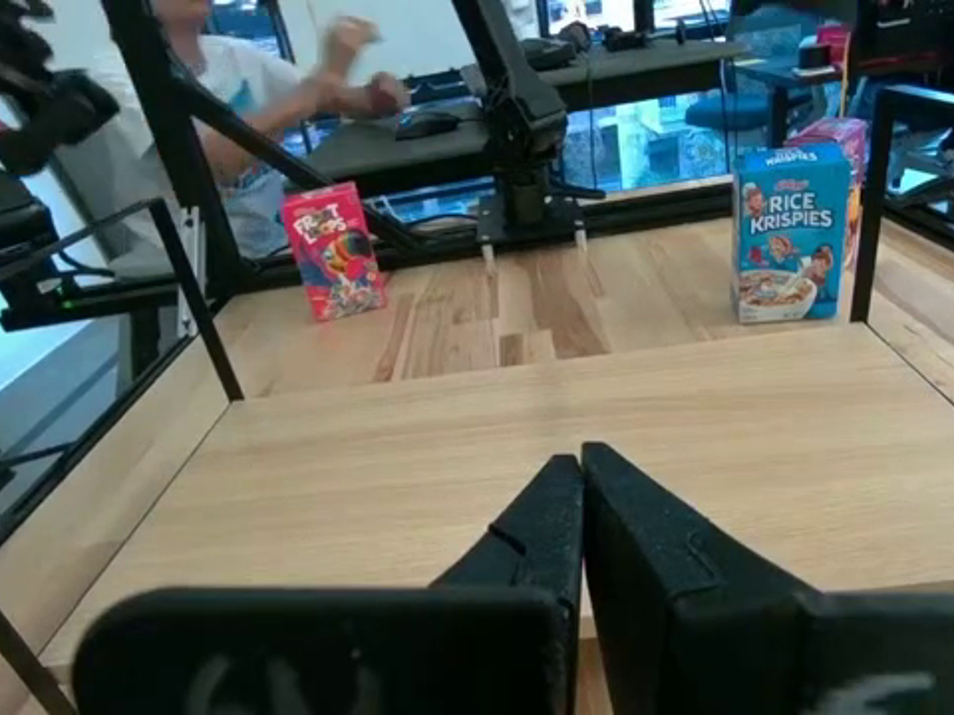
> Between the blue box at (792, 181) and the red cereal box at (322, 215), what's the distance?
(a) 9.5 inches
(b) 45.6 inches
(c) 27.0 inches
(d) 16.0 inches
(d) 16.0 inches
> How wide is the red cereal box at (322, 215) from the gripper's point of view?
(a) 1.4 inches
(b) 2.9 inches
(b) 2.9 inches
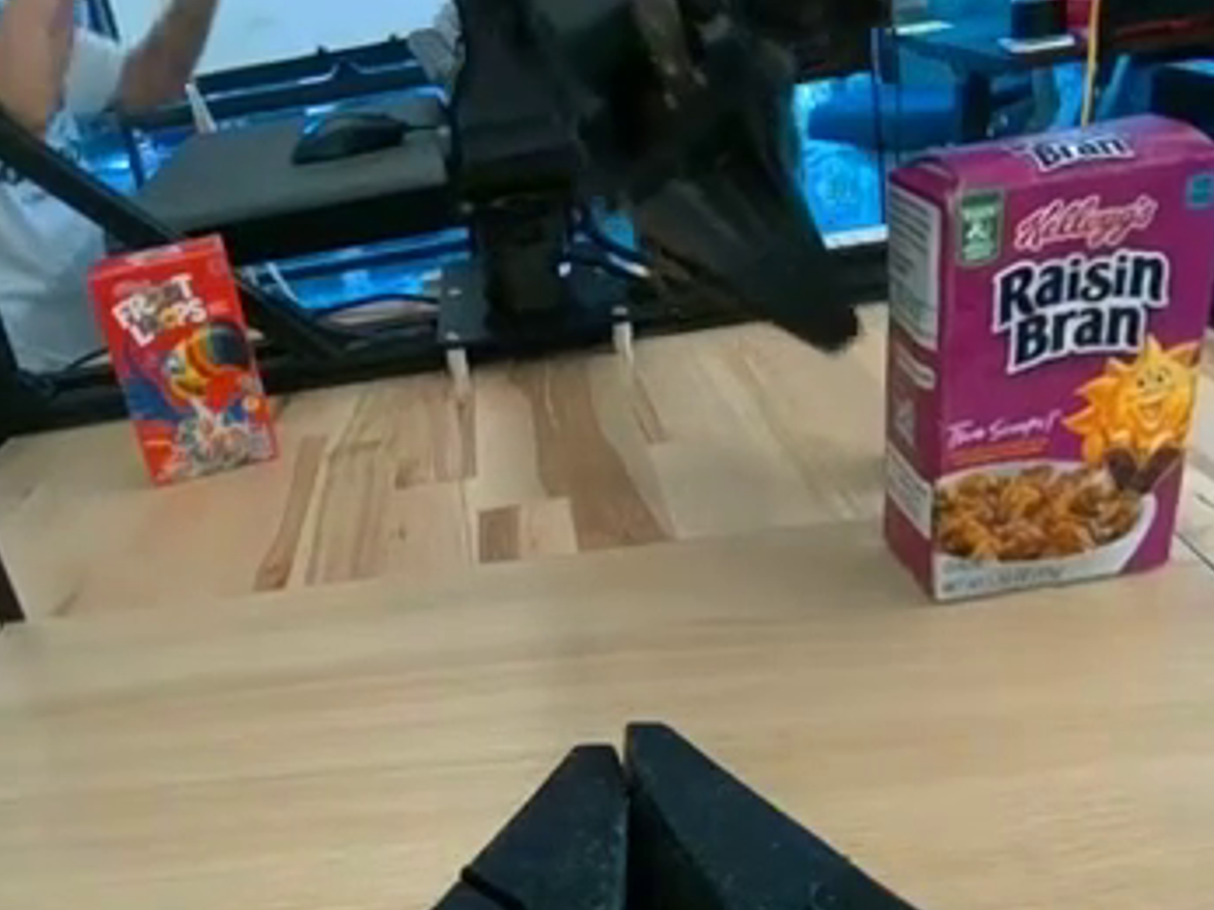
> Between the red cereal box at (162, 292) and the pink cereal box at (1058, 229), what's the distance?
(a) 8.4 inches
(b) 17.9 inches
(b) 17.9 inches
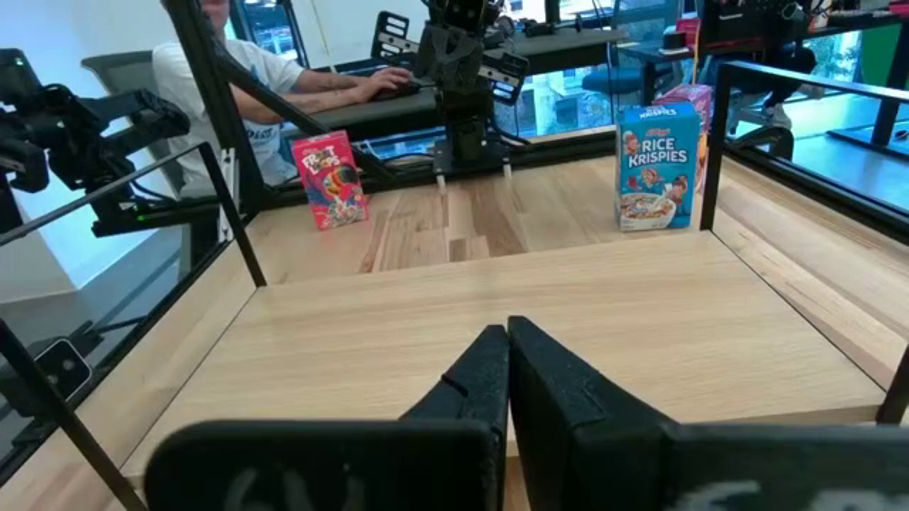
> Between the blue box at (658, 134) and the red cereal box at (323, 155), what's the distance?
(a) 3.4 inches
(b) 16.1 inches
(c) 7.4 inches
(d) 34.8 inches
(b) 16.1 inches
